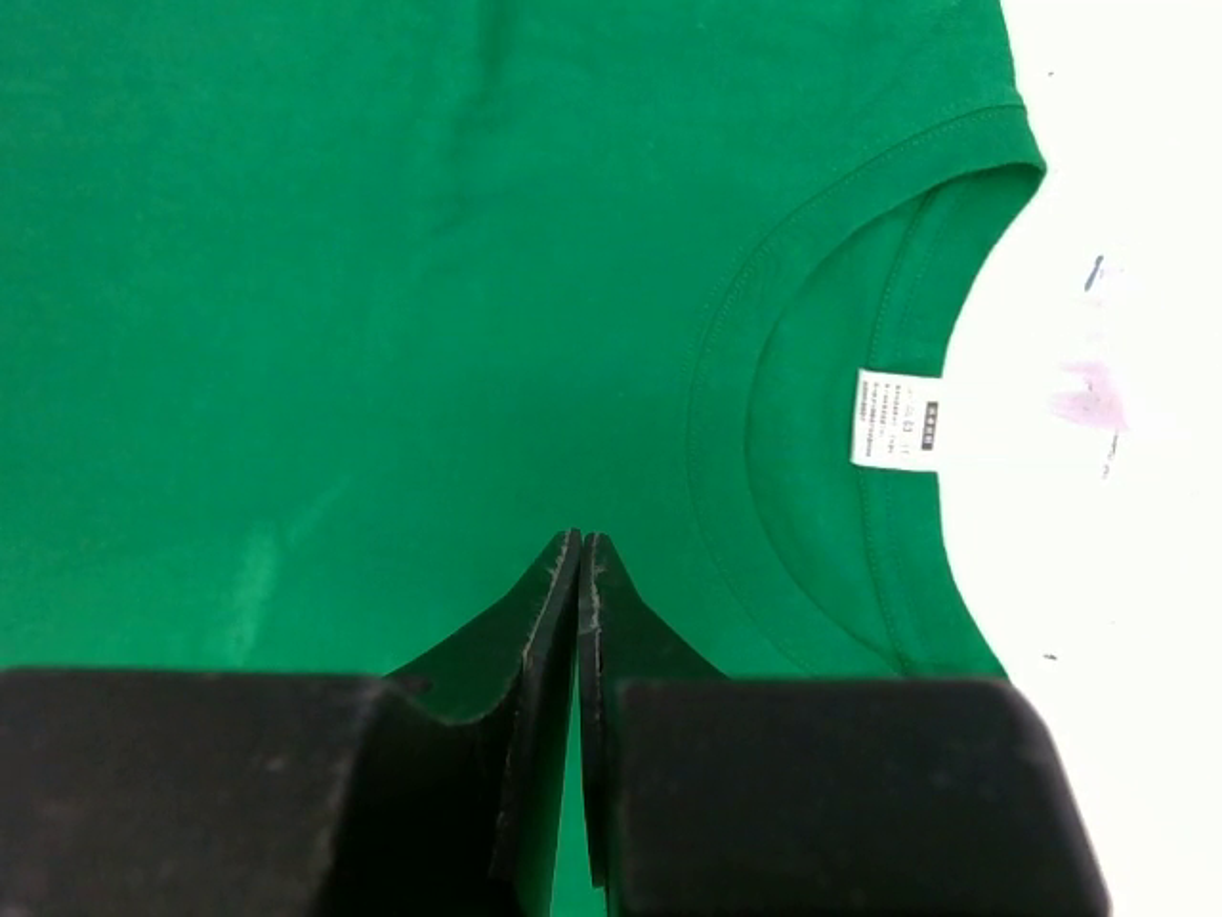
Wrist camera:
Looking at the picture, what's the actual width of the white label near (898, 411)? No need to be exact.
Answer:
28mm
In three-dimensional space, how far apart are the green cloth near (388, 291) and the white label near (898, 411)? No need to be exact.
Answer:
175mm
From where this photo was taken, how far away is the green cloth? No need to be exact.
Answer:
253mm
